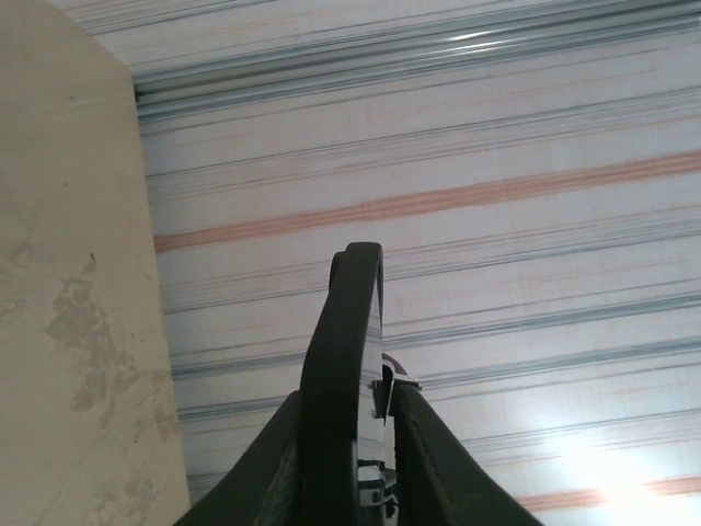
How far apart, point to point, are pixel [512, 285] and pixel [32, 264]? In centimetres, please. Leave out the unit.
66.0
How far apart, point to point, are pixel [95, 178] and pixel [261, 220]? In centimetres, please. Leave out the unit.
26.1
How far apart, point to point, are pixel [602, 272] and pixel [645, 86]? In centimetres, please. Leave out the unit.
32.0
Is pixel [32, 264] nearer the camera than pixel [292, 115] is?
yes
